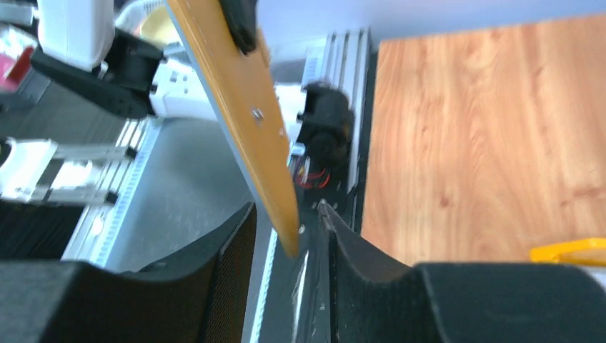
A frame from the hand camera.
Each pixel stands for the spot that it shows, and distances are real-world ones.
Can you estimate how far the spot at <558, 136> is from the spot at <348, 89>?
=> 0.345 m
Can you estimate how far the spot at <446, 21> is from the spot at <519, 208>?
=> 0.375 m
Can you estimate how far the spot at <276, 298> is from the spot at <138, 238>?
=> 0.314 m
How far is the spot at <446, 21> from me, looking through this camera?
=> 0.582 m
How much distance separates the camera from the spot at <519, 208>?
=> 0.415 m
